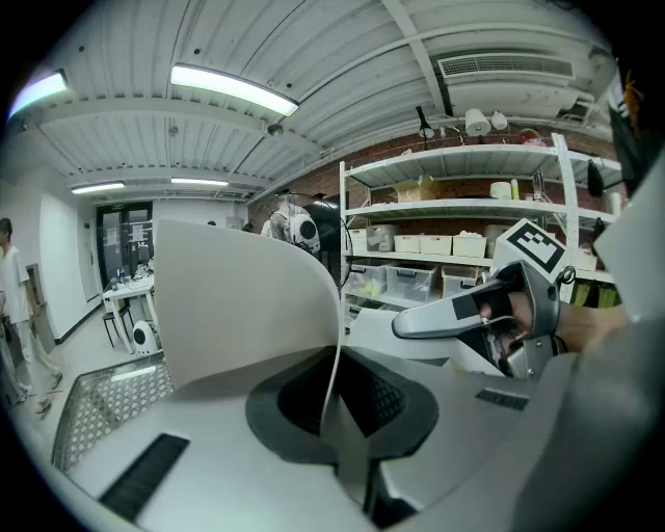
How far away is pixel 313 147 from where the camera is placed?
2.422 meters

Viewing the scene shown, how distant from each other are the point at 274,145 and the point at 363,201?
202.2cm

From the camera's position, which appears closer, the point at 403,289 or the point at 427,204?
the point at 427,204

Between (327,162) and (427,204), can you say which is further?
(327,162)

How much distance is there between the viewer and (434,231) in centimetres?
160.2

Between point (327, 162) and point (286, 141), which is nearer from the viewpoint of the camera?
point (286, 141)

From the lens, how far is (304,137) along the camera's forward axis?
223.7 centimetres

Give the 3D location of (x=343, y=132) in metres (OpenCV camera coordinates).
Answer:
(0.141, -2.249, 2.128)

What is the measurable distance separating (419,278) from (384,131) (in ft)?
6.646

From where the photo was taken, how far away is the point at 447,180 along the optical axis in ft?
4.712

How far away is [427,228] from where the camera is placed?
1651 millimetres

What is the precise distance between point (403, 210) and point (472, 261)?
2.383 feet

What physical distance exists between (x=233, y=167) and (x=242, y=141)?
3.808 feet

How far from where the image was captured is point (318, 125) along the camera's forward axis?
192.8cm

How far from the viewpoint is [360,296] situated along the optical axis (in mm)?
1651

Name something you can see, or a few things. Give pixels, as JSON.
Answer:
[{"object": "table", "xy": [104, 401]}, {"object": "cloth", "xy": [244, 301]}]

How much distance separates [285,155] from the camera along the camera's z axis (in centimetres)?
278.9

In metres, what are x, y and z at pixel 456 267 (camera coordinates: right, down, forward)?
(1.185, -0.006, 1.312)
